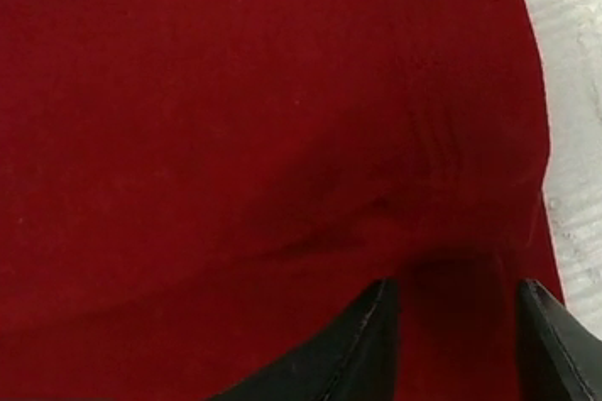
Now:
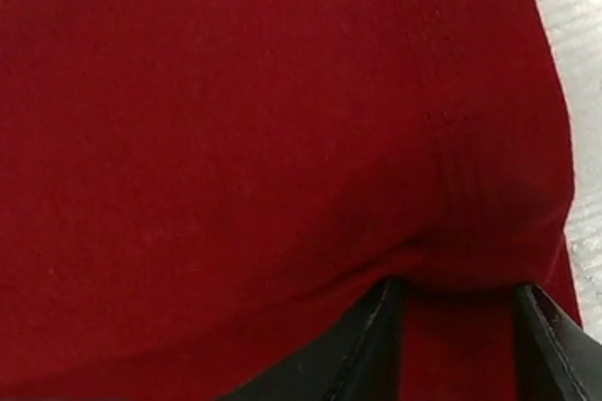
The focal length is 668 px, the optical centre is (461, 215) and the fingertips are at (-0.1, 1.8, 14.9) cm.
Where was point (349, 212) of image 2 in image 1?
[326, 162]
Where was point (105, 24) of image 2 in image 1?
out of view
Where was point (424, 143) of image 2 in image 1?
[396, 89]
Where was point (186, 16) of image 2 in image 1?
out of view
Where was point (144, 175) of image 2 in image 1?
[117, 123]
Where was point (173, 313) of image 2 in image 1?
[150, 263]
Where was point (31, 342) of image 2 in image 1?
[6, 290]
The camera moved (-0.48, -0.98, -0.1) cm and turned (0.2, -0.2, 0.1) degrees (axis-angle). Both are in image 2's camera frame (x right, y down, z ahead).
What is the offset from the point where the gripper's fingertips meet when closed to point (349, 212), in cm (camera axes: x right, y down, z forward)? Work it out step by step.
Match in image 1: (326, 162)
Lens distortion: small
With the camera's turn undone = (326, 162) rotated by (-0.2, 0.2, -0.1) degrees = (328, 165)
Parallax in y = 165 - 212 = -47 px
Pixels from centre = 165 - 215 = -50 px
Depth = (focal length * move down - pixels from centre * move ahead) / parallax = (668 * (-0.98) - (-50) * (-0.1)) / (-47) = (-654.64 - 5) / (-47) = -659.64 / (-47) = 14.0 cm
Right of the camera = (x - centre x) * depth / focal length = (349 - 461) * 14.0 / 668 = -2.3 cm
Down from the camera = (y - centre y) * depth / focal length = (212 - 215) * 14.0 / 668 = -0.1 cm
Offset = (right, down, depth) - fingertips = (-2.3, -0.1, 14.0) - (-0.1, 1.8, 14.9) = (-2.2, -1.9, -0.9) cm
Between the fingers? no
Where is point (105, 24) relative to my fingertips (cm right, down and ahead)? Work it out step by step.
Match in image 1: out of view, so can't triangulate
Depth by eye ~ 13.9 cm
Right of the camera = (x - centre x) * depth / focal length = (105 - 461) * 13.9 / 668 = -7.4 cm
Down from the camera = (y - centre y) * depth / focal length = (24 - 215) * 13.9 / 668 = -4.0 cm
Offset = (right, down, depth) - fingertips = (-7.4, -4.0, 13.9) - (-0.1, 1.8, 14.9) = (-7.3, -5.8, -1.0) cm
Between the fingers? no
